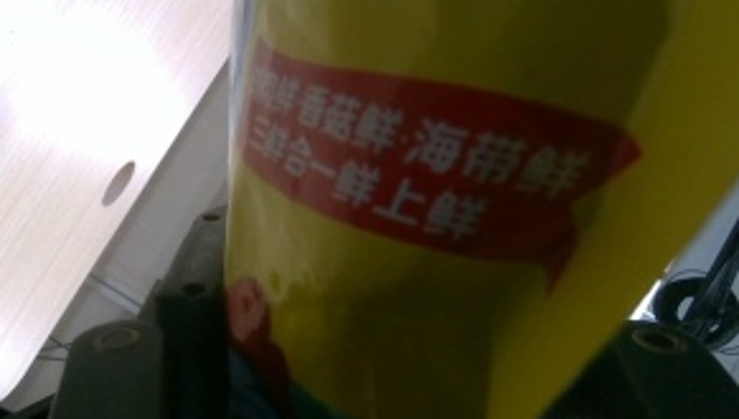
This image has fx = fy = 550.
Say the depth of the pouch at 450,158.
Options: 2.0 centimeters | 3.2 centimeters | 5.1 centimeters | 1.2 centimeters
5.1 centimeters
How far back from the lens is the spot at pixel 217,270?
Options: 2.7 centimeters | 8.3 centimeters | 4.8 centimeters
8.3 centimeters
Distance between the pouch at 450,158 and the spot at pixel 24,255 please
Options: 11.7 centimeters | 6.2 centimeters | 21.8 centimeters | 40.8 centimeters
40.8 centimeters
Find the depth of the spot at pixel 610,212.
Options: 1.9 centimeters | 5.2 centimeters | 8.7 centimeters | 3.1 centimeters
5.2 centimeters
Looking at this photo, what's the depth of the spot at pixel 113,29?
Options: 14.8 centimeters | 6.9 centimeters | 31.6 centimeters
31.6 centimeters
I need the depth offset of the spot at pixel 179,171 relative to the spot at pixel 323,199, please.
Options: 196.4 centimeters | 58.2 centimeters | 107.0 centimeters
107.0 centimeters
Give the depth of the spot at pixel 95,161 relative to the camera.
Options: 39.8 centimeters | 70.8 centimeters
39.8 centimeters
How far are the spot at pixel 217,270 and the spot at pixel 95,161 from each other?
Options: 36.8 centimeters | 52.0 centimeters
36.8 centimeters
